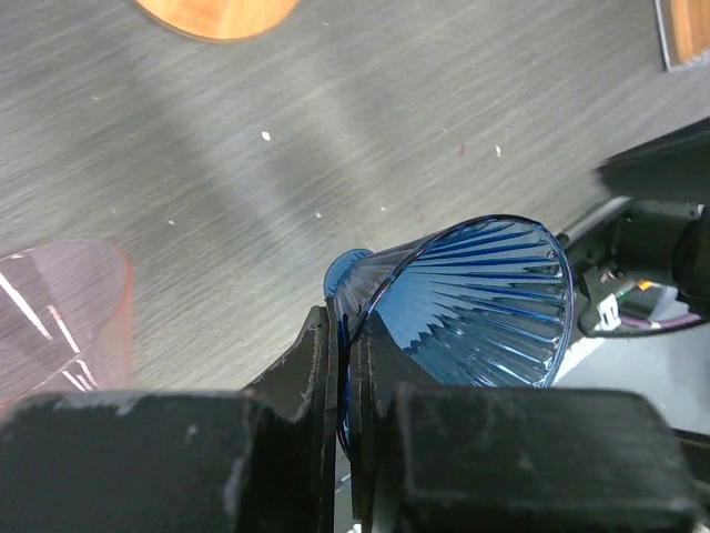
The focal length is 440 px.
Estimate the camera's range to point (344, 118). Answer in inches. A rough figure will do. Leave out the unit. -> 12
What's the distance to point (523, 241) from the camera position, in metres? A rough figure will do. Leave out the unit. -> 0.15
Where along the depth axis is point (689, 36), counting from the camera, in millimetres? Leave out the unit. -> 385
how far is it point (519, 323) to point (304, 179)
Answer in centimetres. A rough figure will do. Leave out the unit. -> 18
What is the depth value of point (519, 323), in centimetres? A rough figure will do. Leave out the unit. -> 17
